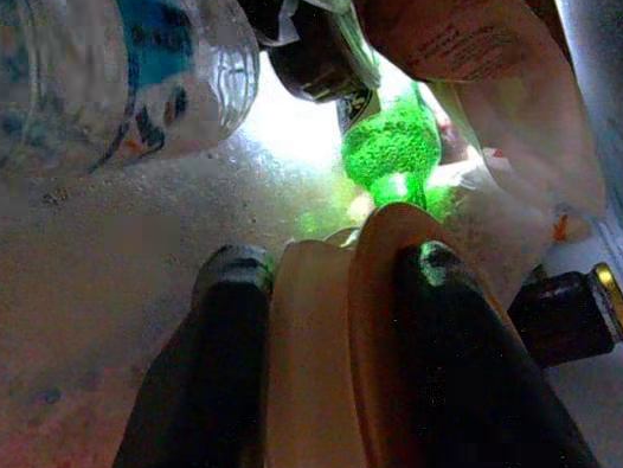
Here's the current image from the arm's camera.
the surface at column 410, row 456 camera distance - 6.5 centimeters
range to the surface at column 400, row 27 - 19.9 centimeters
estimated depth of the surface at column 583, row 343 - 32.5 centimeters
depth of the surface at column 404, row 64 - 21.0 centimeters
distant one of the surface at column 424, row 57, the surface at column 282, row 301 - the surface at column 424, row 57
